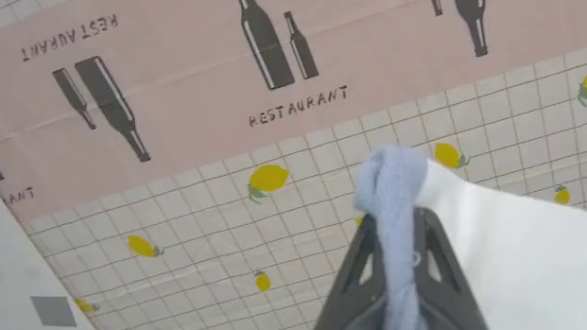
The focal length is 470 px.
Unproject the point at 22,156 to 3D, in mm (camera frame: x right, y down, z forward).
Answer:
(-454, -13, 874)

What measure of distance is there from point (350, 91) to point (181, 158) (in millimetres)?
312

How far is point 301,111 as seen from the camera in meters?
0.777

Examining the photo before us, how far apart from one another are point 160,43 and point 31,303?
607mm

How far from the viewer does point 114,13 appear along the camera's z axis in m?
0.758

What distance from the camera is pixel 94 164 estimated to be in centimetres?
86.3

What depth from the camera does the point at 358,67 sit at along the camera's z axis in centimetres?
73.8

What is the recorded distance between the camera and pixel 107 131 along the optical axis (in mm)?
835

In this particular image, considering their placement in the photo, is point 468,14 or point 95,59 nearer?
point 468,14

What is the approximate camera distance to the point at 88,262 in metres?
0.948

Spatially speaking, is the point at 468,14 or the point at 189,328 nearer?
the point at 468,14

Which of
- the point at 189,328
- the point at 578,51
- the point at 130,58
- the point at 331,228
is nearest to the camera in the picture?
the point at 578,51

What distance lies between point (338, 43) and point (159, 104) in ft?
1.008

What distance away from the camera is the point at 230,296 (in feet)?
3.097

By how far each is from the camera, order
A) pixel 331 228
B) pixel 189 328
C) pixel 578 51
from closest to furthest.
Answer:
pixel 578 51 < pixel 331 228 < pixel 189 328

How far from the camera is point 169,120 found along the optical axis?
2.665 feet

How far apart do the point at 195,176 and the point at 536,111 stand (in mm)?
594

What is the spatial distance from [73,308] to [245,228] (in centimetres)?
40.4

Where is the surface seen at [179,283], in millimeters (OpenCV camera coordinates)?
(-220, 232, 946)

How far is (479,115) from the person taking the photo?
0.735 metres

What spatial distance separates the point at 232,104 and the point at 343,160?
204 millimetres

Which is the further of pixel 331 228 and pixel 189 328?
pixel 189 328

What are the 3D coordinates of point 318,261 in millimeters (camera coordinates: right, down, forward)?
(47, 185, 886)
